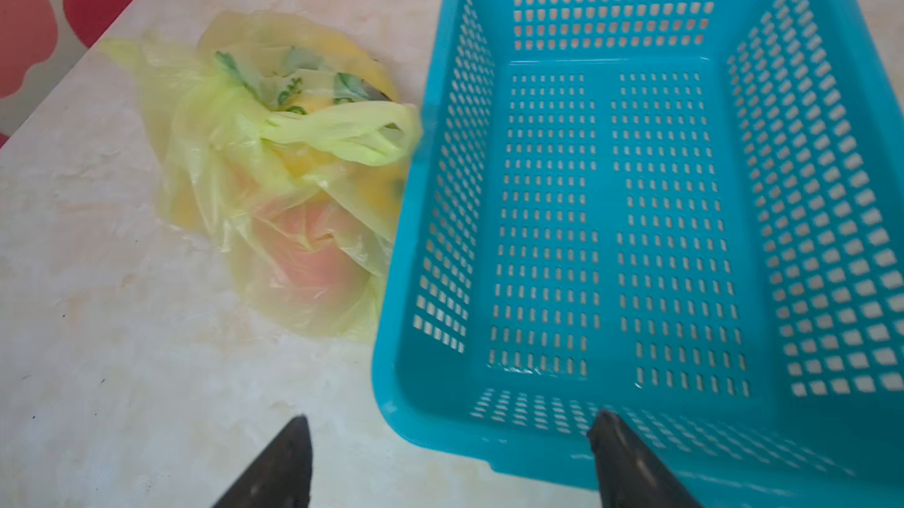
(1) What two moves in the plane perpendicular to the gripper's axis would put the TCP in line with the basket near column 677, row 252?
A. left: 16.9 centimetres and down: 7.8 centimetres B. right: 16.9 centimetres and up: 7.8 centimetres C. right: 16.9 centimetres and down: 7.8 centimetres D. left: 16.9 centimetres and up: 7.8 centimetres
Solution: C.
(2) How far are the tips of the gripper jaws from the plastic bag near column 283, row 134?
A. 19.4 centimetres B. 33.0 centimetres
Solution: A.
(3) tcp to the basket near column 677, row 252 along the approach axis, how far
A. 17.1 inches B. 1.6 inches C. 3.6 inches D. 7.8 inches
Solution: D.
